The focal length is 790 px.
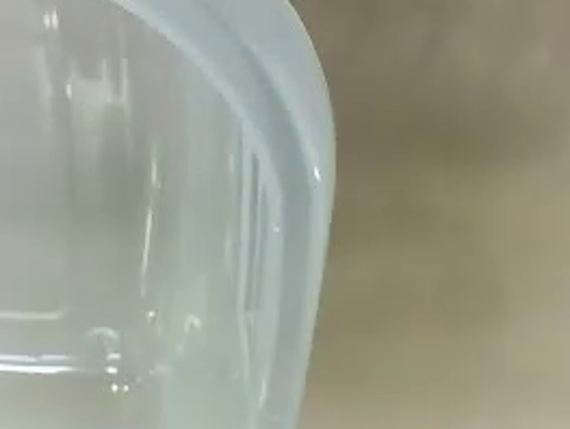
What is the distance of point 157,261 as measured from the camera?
0.210m

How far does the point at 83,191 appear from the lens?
19.5 centimetres

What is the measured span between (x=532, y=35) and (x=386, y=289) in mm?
84

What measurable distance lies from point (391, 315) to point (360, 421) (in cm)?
5.2

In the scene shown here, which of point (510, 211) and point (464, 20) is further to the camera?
point (510, 211)

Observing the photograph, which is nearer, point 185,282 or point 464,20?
point 464,20

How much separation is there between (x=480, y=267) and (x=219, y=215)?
0.251 ft

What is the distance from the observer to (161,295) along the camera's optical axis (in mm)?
218

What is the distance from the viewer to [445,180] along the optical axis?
7.90 inches

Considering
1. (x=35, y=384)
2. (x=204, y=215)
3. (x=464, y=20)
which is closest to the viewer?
(x=464, y=20)

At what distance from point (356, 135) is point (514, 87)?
1.59 inches

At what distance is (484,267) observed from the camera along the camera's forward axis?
0.221 meters

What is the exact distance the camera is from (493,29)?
0.174m

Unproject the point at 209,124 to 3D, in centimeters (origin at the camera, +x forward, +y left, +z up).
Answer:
(18.5, 1.8, 2.1)

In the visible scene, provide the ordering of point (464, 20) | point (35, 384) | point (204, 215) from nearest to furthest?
point (464, 20) < point (204, 215) < point (35, 384)

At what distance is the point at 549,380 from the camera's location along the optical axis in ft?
0.838

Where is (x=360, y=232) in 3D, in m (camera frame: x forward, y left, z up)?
(0.210, -0.020, -0.005)

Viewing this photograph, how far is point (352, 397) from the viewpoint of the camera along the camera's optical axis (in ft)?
0.835

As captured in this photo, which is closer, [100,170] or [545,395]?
[100,170]

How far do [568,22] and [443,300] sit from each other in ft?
0.297

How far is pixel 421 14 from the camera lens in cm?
17.1

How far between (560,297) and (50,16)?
16.5cm

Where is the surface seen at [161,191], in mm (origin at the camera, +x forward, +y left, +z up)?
(197, 31, 6)
